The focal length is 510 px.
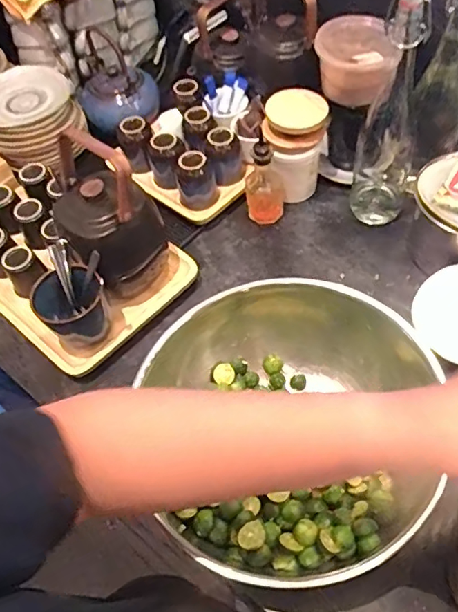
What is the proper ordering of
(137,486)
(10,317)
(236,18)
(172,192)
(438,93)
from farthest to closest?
(236,18)
(172,192)
(10,317)
(438,93)
(137,486)

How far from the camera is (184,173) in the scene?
78.6cm

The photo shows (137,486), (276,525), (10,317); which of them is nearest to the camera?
(137,486)

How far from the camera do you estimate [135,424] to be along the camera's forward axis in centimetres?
34.0

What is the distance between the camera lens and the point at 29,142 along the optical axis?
2.882 feet

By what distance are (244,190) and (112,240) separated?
24.3cm

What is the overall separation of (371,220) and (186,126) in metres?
0.33

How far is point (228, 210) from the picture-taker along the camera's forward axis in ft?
2.68

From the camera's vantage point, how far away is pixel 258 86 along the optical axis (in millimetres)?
850

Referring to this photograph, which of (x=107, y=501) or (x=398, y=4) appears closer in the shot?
(x=107, y=501)

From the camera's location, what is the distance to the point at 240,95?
0.86 meters

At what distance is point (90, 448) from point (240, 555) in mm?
229

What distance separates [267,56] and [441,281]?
0.43m

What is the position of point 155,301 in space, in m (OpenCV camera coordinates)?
(-0.101, -0.005, 0.720)

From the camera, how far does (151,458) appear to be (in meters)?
0.33

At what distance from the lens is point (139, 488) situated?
1.088 feet

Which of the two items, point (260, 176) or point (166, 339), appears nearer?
point (166, 339)

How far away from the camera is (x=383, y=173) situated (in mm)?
776

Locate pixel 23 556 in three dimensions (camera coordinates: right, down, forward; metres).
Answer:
(-0.116, 0.143, 0.288)

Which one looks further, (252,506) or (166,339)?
(166,339)

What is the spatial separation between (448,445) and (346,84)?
58.7 cm

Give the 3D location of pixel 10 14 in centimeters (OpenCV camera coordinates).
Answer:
(-33.2, -44.2, 84.9)

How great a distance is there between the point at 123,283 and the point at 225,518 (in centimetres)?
34.4
